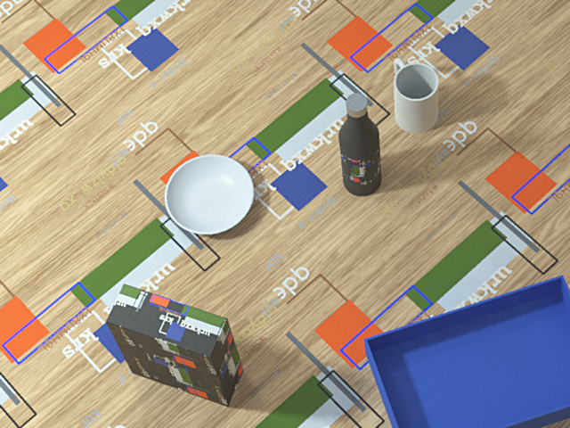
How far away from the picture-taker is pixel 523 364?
2052 millimetres

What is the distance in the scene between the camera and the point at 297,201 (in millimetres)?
2204

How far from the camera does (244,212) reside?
2.173m

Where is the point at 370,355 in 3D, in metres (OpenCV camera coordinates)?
(0.122, 0.200, 2.023)

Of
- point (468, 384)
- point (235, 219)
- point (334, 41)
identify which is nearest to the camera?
point (468, 384)

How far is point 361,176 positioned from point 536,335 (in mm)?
349

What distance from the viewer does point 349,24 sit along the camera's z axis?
234.3cm

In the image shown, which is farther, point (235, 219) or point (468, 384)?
point (235, 219)

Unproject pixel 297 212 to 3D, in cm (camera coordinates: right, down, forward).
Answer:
(2.0, -0.2, 219.6)

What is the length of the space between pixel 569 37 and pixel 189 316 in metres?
0.816

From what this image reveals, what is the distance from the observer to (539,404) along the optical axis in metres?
2.023

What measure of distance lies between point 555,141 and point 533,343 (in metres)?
0.340

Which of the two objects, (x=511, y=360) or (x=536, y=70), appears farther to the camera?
(x=536, y=70)

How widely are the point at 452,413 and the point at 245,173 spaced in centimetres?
48.9

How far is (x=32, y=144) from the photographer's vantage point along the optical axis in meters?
2.291

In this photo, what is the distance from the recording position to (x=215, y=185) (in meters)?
2.224

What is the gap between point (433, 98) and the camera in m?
2.167
